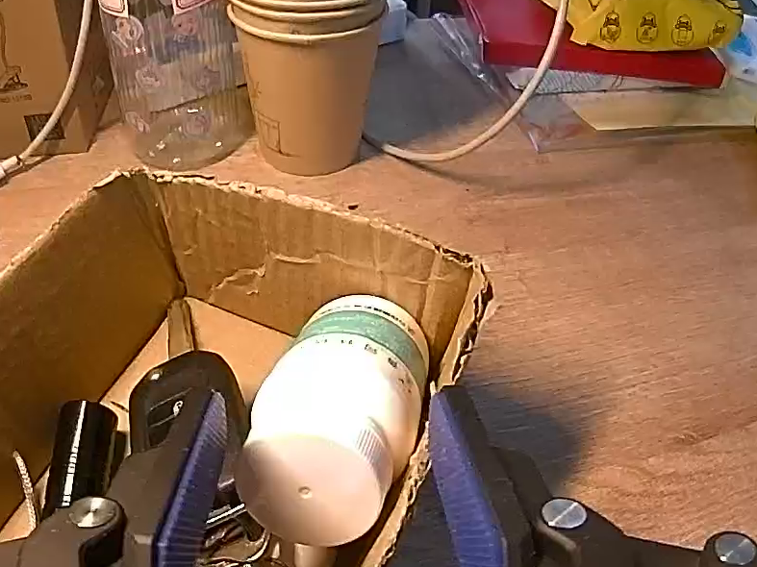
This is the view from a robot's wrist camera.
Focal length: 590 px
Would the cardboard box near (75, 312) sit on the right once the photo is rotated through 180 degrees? yes
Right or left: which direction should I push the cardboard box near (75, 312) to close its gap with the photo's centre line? right
